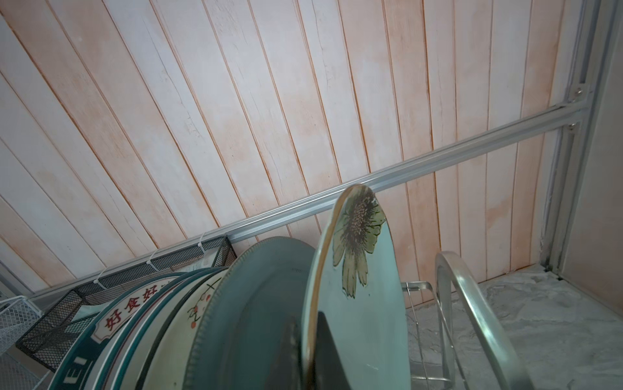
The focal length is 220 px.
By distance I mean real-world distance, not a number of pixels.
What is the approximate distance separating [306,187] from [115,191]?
376 mm

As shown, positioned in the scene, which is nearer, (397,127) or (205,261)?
(205,261)

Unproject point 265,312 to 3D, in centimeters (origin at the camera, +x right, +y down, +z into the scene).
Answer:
(-3.1, 8.1, 17.0)

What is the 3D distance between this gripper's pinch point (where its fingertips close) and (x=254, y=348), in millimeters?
78

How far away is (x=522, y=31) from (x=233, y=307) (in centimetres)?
61.3

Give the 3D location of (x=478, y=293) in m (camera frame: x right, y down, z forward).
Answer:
(0.118, 0.059, 0.148)

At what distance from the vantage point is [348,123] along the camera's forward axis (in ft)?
1.419

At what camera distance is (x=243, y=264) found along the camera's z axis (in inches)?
6.25

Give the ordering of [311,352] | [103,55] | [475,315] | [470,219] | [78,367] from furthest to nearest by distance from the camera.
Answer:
1. [470,219]
2. [103,55]
3. [78,367]
4. [475,315]
5. [311,352]

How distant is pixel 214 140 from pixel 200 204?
0.426 ft

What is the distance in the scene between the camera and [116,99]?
0.376m

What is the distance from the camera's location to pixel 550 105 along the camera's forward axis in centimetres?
44.6

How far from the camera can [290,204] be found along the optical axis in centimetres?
47.0

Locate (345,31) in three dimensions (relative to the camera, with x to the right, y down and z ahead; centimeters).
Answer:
(6.9, -27.4, 37.7)

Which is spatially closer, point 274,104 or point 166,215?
point 274,104

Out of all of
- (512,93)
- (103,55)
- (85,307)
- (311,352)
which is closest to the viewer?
(311,352)

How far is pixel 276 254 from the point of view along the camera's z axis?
197 millimetres

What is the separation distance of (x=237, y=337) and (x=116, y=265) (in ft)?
1.645

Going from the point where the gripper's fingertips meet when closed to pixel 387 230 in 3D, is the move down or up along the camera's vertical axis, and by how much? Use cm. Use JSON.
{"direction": "up", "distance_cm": 2.7}

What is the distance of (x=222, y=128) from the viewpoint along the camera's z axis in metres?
0.413

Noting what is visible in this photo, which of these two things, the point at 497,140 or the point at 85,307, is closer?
the point at 85,307

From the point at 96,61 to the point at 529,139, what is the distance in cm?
83.8

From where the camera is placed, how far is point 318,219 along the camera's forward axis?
49.9cm

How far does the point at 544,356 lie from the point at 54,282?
3.344 feet

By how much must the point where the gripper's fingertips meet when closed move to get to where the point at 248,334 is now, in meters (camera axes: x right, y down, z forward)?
(-0.038, 0.034, 0.055)

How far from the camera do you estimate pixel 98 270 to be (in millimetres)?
474

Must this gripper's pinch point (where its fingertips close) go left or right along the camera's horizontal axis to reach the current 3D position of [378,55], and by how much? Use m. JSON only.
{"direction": "right", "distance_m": 0.133}
